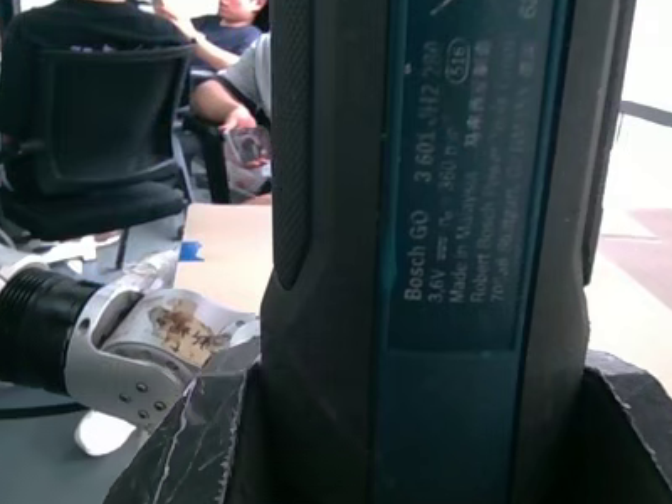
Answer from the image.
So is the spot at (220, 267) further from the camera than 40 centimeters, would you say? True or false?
true
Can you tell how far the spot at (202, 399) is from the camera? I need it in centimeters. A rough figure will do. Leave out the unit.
7
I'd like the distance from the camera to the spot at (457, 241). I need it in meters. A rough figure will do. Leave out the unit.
0.06
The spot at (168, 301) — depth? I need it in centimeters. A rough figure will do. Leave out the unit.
30
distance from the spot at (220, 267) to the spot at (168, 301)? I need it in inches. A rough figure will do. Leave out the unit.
10
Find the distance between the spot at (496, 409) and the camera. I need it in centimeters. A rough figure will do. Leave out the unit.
7
